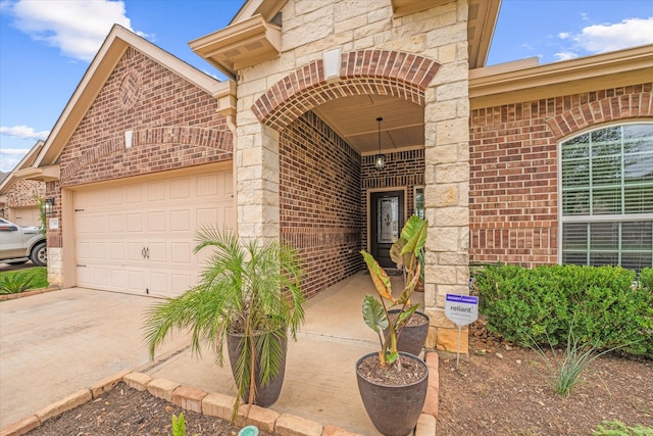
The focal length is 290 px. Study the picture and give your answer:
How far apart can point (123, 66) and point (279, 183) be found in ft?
13.5

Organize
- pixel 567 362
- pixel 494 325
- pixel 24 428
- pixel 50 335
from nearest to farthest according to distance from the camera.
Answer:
pixel 24 428 → pixel 567 362 → pixel 494 325 → pixel 50 335

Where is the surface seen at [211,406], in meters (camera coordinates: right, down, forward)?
(-0.79, 1.30, 1.96)

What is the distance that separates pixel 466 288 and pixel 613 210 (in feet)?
7.32

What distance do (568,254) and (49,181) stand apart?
950 cm

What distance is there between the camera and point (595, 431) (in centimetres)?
171

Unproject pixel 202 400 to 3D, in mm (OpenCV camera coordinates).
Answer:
(-871, 1284, 2004)

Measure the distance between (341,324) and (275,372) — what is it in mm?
1781

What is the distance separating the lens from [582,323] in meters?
2.68

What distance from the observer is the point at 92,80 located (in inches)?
213

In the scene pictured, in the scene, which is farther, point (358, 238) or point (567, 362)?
point (358, 238)

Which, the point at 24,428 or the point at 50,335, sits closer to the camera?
the point at 24,428

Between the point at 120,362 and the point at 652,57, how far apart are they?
6076 mm

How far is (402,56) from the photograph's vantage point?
2.94m

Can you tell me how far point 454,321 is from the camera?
251 centimetres

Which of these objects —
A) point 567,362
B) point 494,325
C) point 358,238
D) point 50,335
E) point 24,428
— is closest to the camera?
point 24,428

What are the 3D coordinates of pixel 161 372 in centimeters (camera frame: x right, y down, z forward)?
(-150, 140, 259)

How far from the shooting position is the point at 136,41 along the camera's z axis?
16.3 feet

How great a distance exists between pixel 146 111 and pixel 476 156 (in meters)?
5.36

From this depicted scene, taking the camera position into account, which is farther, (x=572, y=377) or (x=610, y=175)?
(x=610, y=175)

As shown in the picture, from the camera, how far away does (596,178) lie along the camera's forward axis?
3.36 m

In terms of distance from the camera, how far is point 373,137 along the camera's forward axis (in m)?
6.38

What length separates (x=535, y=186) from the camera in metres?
3.43
